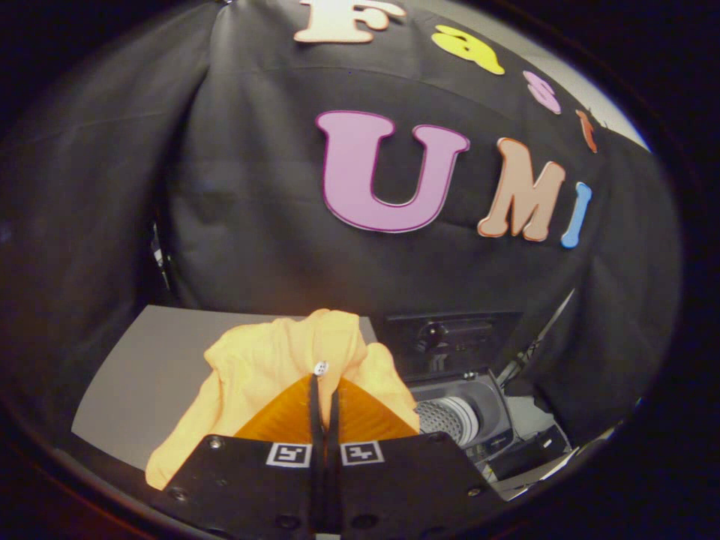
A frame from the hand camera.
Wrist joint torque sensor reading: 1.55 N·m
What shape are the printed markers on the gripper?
Roughly square

What's the depth to the spot at column 183, row 136, in mm? Return JSON.
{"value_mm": 360}

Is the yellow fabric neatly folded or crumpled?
Crumpled

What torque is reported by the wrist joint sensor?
The wrist joint sensor reports a torque of 1.55 N·m.

Could you tell me how far apart the point seen at column 480, row 398 and the spot at column 507, row 159 really are, in mm? Return JSON.
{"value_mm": 734}

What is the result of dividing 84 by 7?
12

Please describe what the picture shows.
A gripper is positioned at a piece of yellow fabric on a grey surface, with a black cloth backdrop bearing colourful letters behind it.

